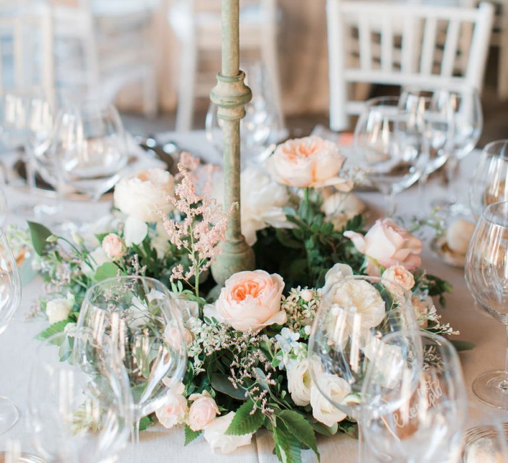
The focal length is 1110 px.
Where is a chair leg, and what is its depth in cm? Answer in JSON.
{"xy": [186, 86], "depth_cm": 343.3}
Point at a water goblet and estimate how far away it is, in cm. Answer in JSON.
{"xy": [137, 336], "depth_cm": 99.8}
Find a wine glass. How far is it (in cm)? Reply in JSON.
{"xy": [354, 336], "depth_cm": 99.1}
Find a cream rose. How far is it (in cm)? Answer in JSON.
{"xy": [308, 164], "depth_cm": 126.7}
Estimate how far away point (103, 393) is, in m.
0.976
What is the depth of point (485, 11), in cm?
215.3
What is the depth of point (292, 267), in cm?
124.9
